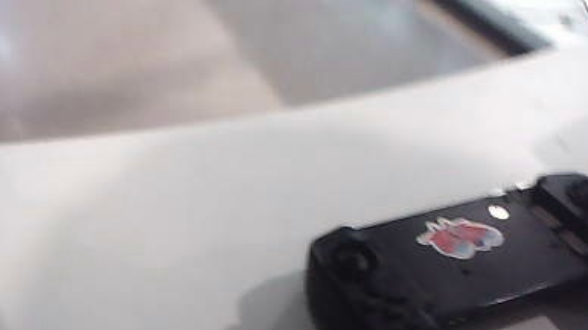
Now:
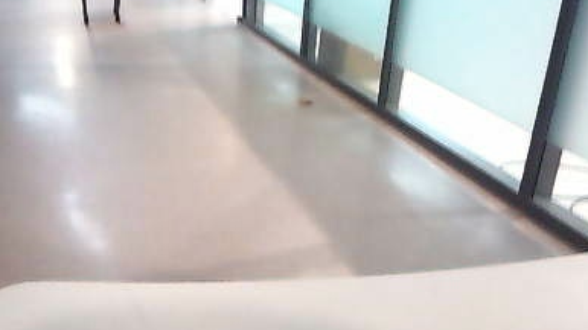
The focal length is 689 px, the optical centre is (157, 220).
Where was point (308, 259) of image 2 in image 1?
[215, 63]
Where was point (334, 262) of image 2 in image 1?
[240, 63]
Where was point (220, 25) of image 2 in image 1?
out of view
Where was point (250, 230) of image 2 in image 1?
[154, 35]
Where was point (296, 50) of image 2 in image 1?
out of view
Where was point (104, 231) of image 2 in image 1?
out of view
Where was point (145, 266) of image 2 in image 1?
[45, 84]
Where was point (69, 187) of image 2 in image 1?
out of view
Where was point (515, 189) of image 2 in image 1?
out of view
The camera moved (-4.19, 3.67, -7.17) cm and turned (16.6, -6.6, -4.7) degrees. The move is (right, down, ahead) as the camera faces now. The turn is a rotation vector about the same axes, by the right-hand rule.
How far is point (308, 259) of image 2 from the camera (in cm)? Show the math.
Same point in image 1: (215, 63)
Lens distortion: small
Corrected for the turn = (215, 63) rotated by (-16.6, 6.6, 4.7) degrees = (299, 273)
Shift in y = 273 − 259 = 14 px
Pixels from centre = 273 − 220 = 53 px
Depth = (focal length × move down − pixels from centre × move ahead) / shift = (689 × 3.67 − 53 × (-7.17)) / 14 = (2528.63 − (-380.01)) / 14 = 2908.64 / 14 = 207.8 cm
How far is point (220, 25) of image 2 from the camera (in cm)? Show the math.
Same point in image 1: out of view, so can't triangulate
Depth by eye ≈ 534.9 cm
